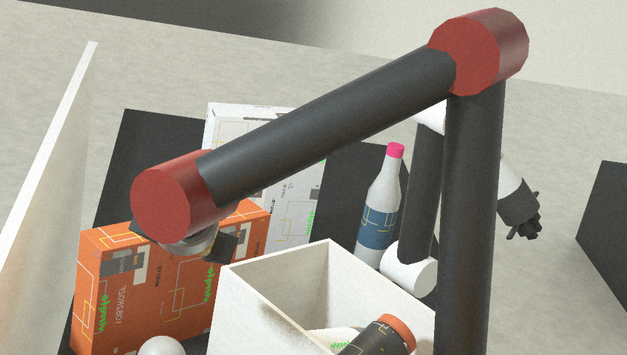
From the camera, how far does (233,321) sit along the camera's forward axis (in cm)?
124.7

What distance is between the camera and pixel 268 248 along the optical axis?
1.581 metres

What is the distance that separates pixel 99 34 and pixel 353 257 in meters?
4.278

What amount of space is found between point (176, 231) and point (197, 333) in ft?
2.006

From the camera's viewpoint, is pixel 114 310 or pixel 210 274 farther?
pixel 210 274

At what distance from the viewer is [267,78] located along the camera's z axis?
515.6cm

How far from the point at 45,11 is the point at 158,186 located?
16.508ft

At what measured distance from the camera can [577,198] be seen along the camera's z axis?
440.9cm

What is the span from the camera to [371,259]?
1.669 metres

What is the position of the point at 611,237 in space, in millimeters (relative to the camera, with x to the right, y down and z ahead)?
(1171, 237, 3663)

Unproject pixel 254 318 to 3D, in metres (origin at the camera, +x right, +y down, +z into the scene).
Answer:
(-0.076, 0.183, 1.211)

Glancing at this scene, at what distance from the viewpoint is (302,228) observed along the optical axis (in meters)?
1.583

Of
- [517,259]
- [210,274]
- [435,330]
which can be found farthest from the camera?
[517,259]

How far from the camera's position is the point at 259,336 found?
1209mm

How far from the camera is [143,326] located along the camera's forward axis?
130.7cm

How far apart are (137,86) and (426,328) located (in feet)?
11.896

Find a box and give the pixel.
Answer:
(150, 285)

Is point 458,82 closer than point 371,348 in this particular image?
Yes
